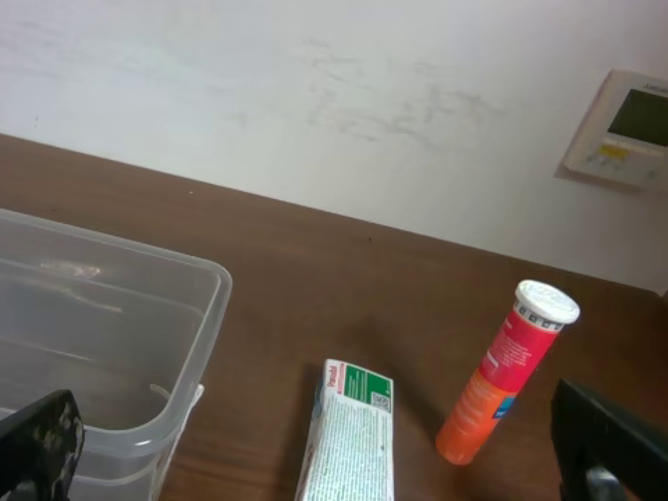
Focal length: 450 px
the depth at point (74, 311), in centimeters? 27.6 cm
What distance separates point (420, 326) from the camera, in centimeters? 45.5 cm
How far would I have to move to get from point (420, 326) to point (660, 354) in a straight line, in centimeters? 30.4 cm
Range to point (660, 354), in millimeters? 545 mm
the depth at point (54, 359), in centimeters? 29.1 cm
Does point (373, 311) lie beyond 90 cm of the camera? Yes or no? no
